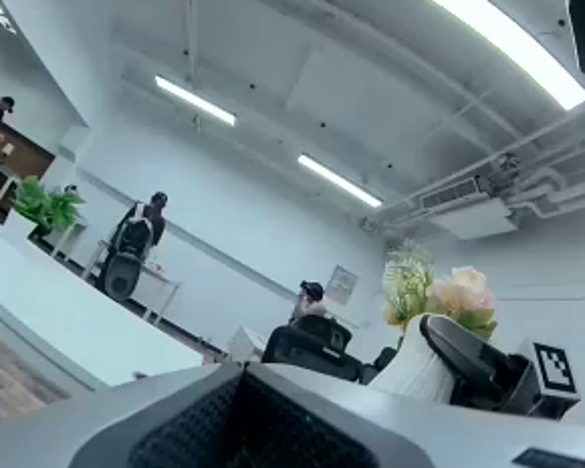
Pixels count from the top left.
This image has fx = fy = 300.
What's the front-to-back distance from the surface at (130, 343) to the surface at (315, 247), relative to the camera in m?
Answer: 4.34
I need the actual distance from the surface at (202, 341) to the surface at (160, 95), not the on-screen one. Measure in m.
Answer: 4.12
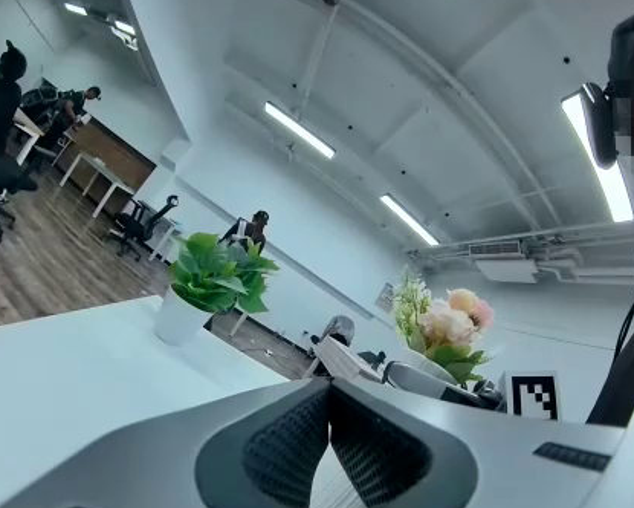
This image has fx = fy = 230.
What's the front-to-back distance from the surface at (350, 156) to the surface at (336, 251), relative to the camera in m?
Answer: 0.85
I need the actual distance from the small green plant @ (213, 283) to the surface at (402, 181), not the on-screen one. Measure in m.
Answer: 3.86
